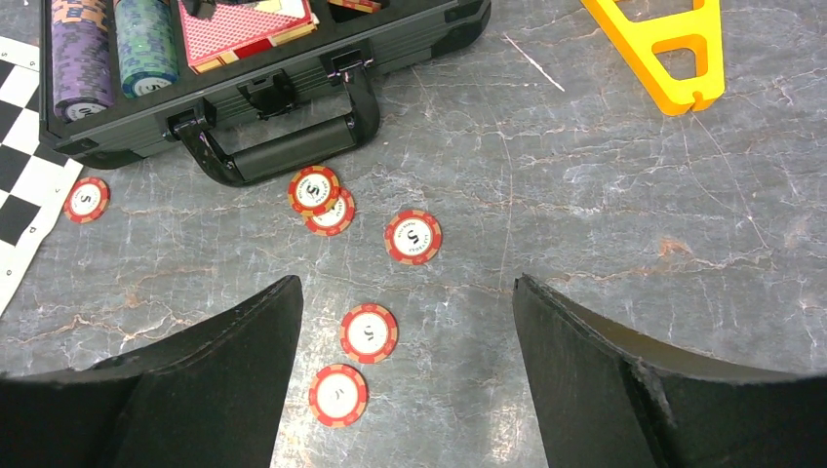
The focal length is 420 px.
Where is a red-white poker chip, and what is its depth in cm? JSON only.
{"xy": [369, 331], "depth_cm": 28.5}
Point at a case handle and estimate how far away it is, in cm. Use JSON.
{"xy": [311, 145], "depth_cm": 30.7}
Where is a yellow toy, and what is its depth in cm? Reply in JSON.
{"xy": [688, 29], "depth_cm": 29.4}
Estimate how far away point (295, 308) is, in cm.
13.9
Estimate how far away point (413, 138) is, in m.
0.319
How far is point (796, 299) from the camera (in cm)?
25.7
